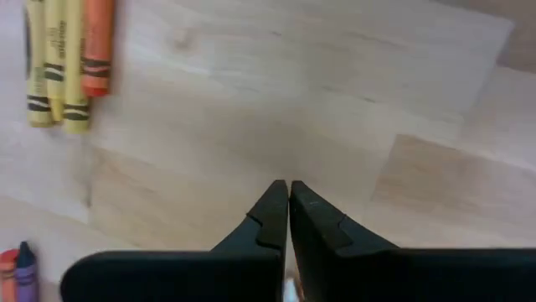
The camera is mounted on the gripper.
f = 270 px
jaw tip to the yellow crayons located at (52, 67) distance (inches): 4.4
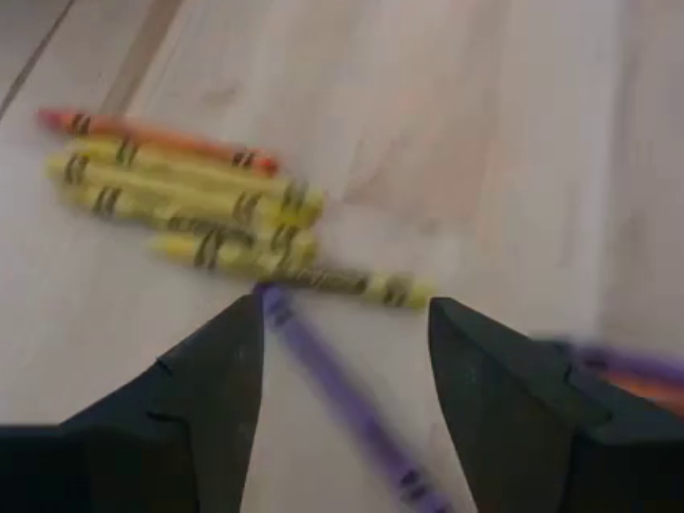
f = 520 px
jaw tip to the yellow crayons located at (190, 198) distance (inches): 3.3
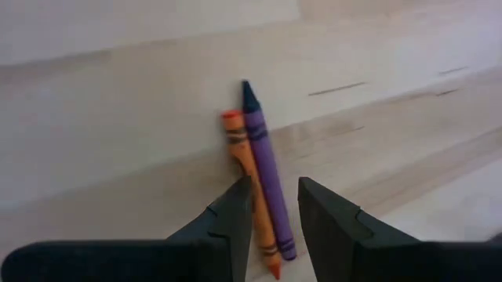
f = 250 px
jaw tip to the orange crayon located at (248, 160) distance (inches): 0.7
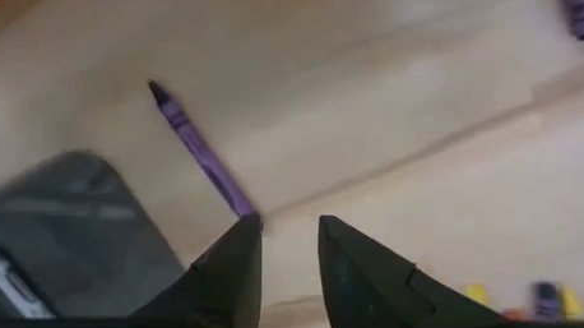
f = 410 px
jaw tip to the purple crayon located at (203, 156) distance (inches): 4.0
